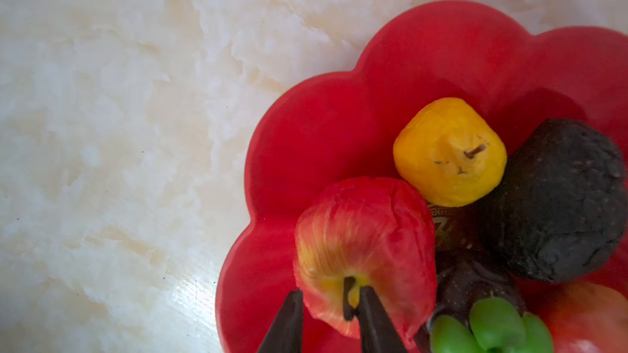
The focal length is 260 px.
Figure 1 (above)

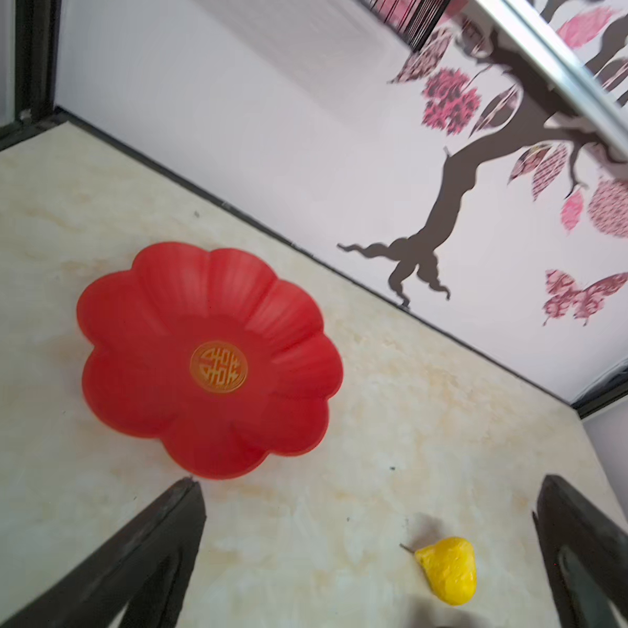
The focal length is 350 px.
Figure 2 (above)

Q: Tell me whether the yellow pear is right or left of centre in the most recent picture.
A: Right.
